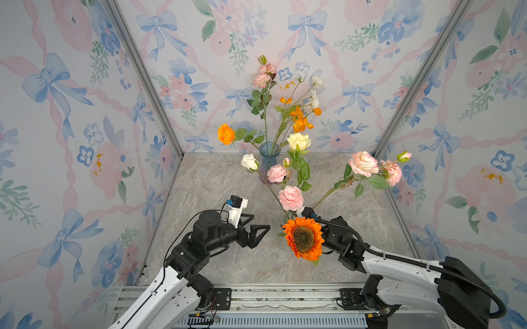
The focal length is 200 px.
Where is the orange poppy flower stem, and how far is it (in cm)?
(297, 122), 83.1 cm
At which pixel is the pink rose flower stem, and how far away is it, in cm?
(260, 97), 87.8 cm
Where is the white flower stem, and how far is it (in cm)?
(310, 98), 88.5 cm
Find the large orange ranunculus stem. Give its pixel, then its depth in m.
(226, 134), 0.719 m
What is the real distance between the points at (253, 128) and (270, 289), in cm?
78.4
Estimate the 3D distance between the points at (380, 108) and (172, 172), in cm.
118.1
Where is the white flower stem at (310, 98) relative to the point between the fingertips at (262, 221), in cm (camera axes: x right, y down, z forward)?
20.2, -48.6, 20.0
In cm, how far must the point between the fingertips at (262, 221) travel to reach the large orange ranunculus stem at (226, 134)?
32.3
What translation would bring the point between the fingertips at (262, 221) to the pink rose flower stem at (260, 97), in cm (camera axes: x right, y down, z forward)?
-1.5, -48.6, 19.3
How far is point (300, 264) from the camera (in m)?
0.839
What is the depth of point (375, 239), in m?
0.909
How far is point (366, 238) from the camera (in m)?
0.908
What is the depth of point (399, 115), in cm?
102.6
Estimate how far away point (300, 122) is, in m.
0.832
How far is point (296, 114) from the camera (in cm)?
88.2
